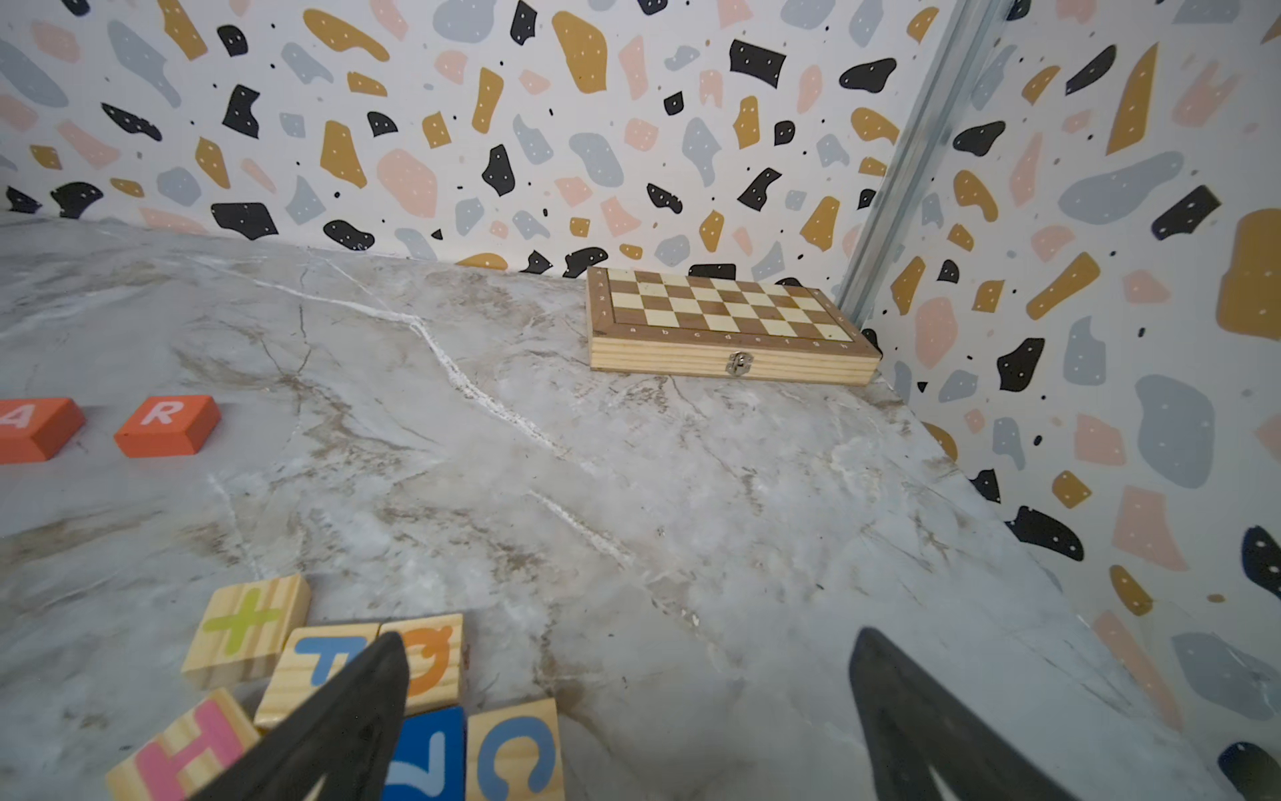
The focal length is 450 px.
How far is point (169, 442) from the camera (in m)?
0.228
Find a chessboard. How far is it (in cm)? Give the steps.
Location: (669, 324)
Edge pixels: (590, 317), (866, 340)
Size in pixels = √((866 − 590)² + (340 − 317)²) = 277 px
Real size ≈ 23.6 cm
Depth = focal length × real size ÷ size in pixels = 450 × 23.6 ÷ 277 = 38.3 cm
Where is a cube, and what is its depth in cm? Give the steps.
Location: (514, 738)
Edge pixels: (467, 749), (558, 749)
Size in pixels = 558 − 467 = 91 px
Real size ≈ 2.9 cm
Depth = focal length × real size ÷ size in pixels = 450 × 2.9 ÷ 91 = 14.3 cm
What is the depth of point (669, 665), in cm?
18.8
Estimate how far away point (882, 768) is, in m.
0.084
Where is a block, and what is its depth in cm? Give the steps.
Location: (251, 619)
Edge pixels: (237, 584), (254, 678)
Size in pixels = √((254 − 237)² + (678 − 584)²) = 96 px
Real size ≈ 3.4 cm
Depth = focal length × real size ÷ size in pixels = 450 × 3.4 ÷ 96 = 15.9 cm
